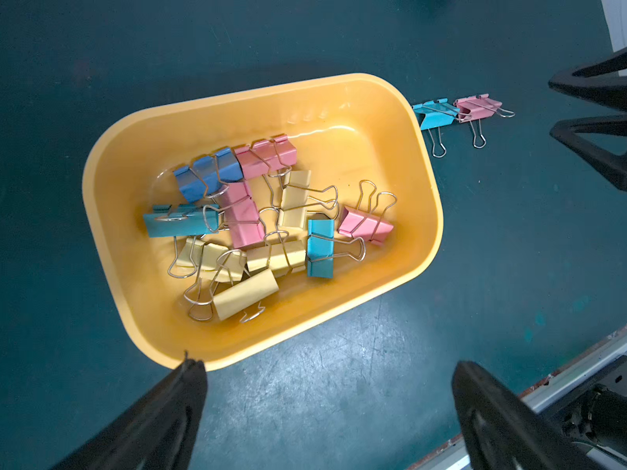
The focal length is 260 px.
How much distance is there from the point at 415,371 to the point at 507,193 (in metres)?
0.230

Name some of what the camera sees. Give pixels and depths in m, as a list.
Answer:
- binder clips (242, 216): 0.225 m

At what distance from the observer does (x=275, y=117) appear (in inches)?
8.41

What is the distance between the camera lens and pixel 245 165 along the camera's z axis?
0.742 feet

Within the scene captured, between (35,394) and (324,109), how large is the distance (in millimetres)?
300

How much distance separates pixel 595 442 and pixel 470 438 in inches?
16.86

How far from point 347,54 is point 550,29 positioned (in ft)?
1.040

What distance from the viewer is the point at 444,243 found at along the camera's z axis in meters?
0.290

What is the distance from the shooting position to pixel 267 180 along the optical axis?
247mm

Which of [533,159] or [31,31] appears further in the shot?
[533,159]

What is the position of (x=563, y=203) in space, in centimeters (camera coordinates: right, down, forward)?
(34.0, -4.0, 33.4)

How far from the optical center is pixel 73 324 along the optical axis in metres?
0.214

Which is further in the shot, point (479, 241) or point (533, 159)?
point (533, 159)

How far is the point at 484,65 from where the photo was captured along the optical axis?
1.013 ft

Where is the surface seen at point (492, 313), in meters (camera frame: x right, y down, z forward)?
(0.214, 0.087, 0.303)

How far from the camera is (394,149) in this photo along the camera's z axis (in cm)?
24.8

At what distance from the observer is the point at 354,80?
200 millimetres

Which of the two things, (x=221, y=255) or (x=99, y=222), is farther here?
(x=221, y=255)
